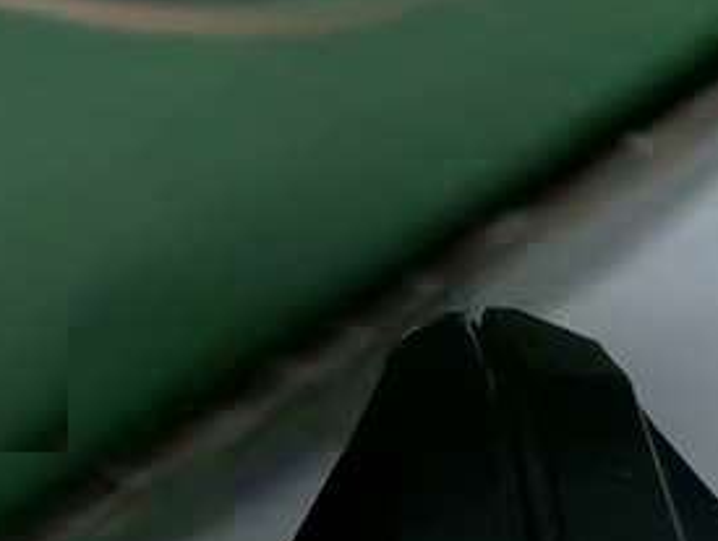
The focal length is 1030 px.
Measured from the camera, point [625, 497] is 6.6 centimetres away.
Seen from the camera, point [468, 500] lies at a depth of 6.6 centimetres.
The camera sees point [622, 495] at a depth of 6.6 centimetres.
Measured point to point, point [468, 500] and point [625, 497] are 1.0 centimetres apart.
